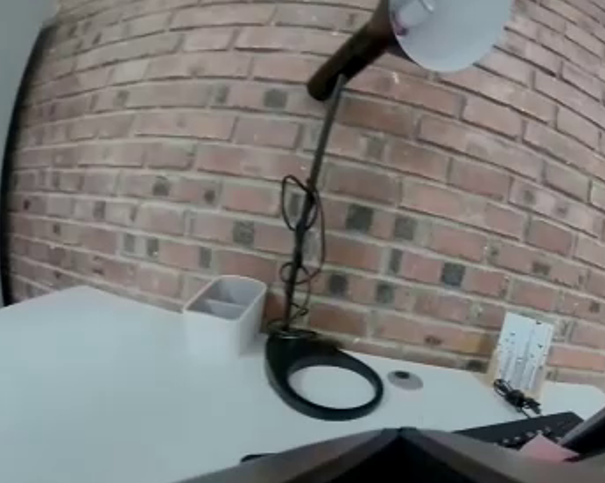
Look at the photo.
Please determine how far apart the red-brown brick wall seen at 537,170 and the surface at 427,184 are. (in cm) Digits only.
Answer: 21.5
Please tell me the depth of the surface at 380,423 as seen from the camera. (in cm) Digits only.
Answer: 24.8
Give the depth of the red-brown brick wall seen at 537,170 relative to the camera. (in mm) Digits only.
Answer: 361
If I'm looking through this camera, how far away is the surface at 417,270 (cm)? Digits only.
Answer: 42.2
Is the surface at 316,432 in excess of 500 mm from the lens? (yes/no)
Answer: no
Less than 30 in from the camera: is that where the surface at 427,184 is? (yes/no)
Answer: yes
